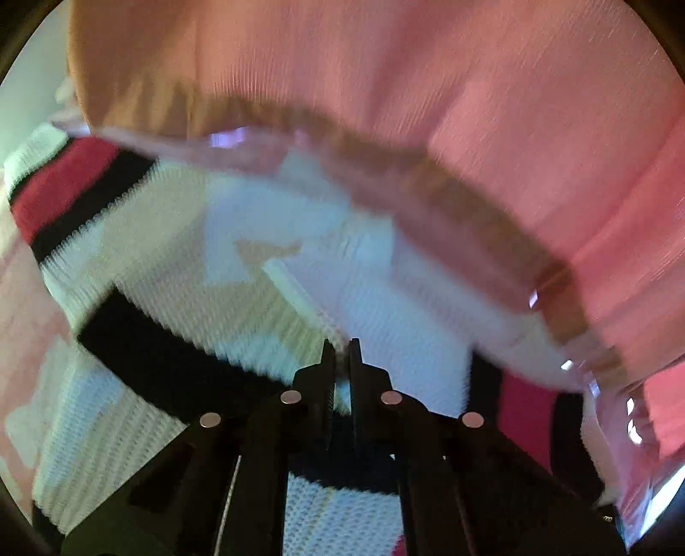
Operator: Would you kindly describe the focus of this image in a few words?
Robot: Soft and somewhat blurry
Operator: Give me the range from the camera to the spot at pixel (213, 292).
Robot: 6.2 inches.
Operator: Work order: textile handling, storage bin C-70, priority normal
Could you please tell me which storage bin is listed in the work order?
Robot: The storage bin listed is C-70.
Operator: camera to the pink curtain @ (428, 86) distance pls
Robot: 5.9 inches.
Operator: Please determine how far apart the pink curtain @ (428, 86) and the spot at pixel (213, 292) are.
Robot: 8.4 inches.
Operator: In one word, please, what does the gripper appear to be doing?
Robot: Grasping
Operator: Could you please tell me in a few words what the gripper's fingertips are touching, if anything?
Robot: White knitted fabric with stripes
